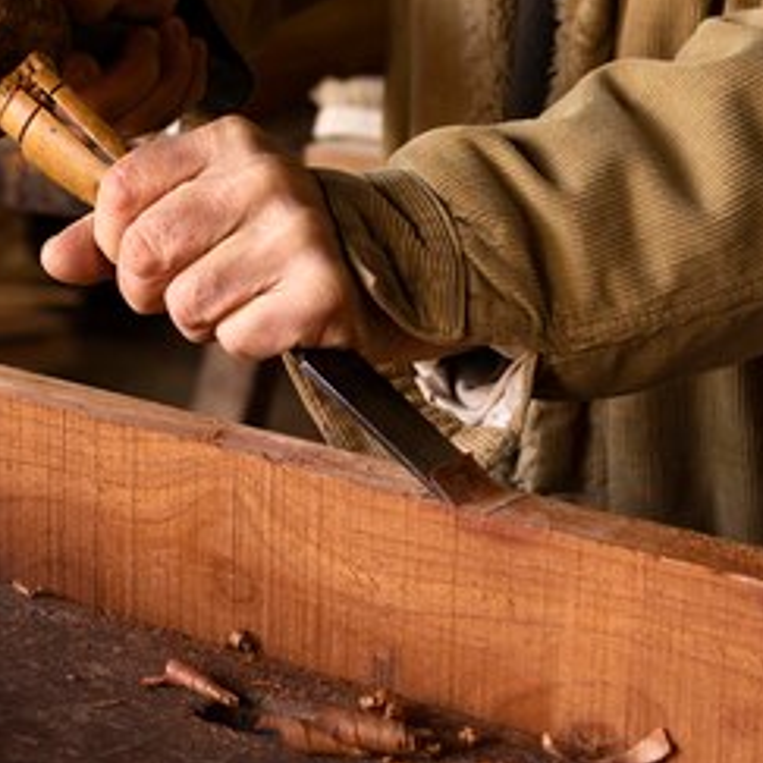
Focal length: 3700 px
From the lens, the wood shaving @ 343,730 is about 1.30 m away.
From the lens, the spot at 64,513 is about 1.42 m away.
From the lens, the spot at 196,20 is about 1.63 m away.
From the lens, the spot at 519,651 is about 1.32 m away.
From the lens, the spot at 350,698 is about 1.34 m away.
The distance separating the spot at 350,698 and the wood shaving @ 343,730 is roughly 0.04 m.
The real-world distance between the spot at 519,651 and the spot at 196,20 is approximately 0.42 m.
